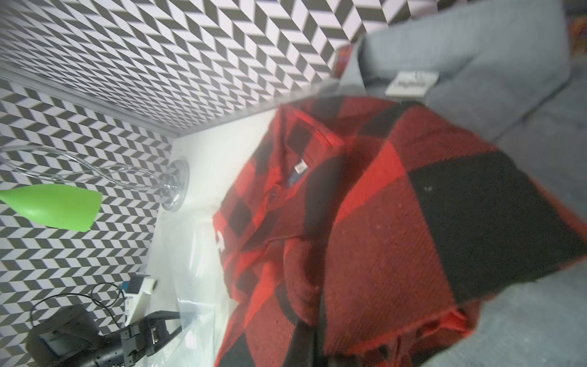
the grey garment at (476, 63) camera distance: 133mm.
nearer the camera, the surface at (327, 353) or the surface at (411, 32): The surface at (327, 353).
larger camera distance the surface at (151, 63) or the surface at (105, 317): The surface at (105, 317).
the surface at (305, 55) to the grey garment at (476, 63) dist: 209mm.
